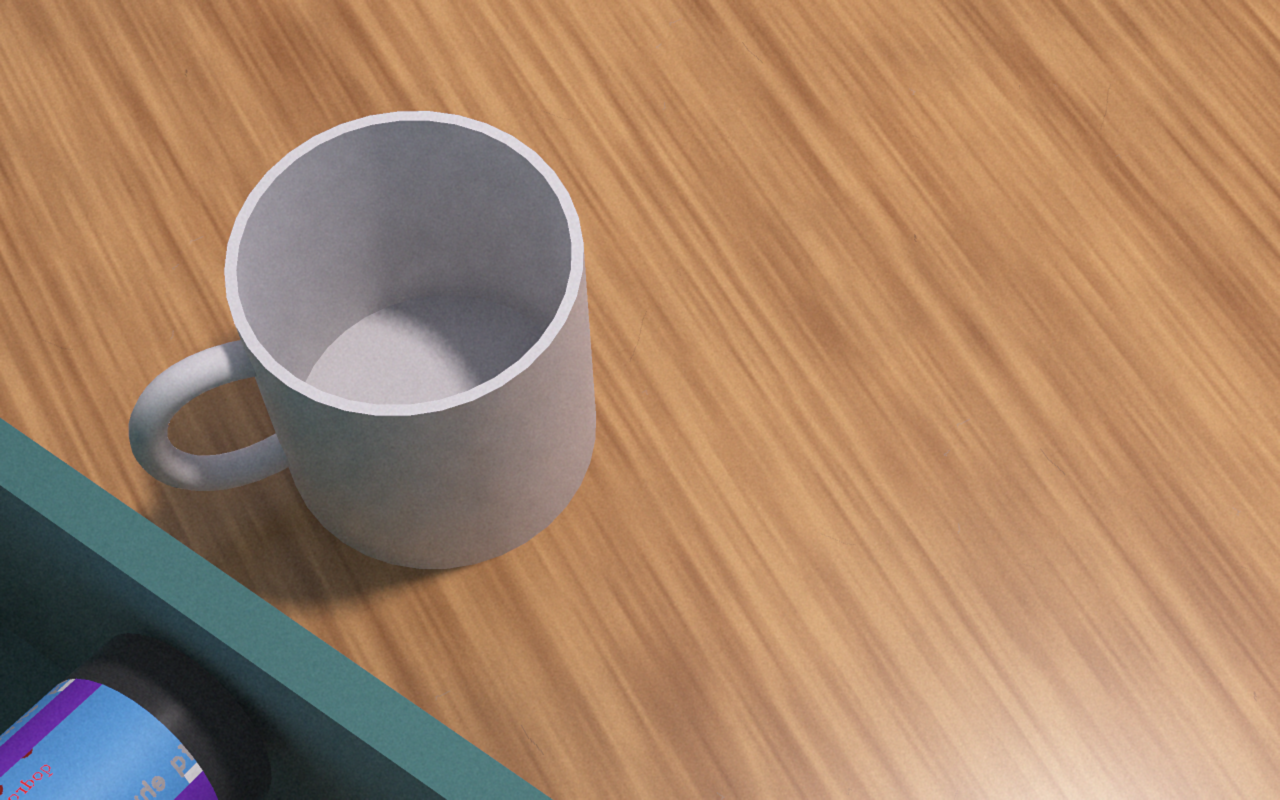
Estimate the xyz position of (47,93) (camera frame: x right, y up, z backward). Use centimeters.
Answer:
(-19.1, 9.9, -66.0)

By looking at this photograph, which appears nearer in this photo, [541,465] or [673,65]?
[541,465]

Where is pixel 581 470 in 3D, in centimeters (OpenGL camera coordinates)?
(-1.7, -2.0, -58.5)

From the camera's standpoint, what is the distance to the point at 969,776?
1.798ft

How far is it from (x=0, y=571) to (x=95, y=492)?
0.10 m

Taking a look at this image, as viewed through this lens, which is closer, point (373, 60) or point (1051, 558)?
point (1051, 558)

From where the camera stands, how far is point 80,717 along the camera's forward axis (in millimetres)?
402

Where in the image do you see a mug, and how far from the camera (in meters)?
(402, 316), 0.614 meters

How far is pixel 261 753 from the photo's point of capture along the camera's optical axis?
1.373 ft

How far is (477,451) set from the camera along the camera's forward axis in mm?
522

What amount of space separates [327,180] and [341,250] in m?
0.03

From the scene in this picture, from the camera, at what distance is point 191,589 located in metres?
0.39

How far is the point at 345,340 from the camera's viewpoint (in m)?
0.61

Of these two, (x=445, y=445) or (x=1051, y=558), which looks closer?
(x=445, y=445)

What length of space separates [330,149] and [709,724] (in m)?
0.18

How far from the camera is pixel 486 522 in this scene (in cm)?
55.9

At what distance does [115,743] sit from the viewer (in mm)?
398

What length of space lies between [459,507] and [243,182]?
157mm
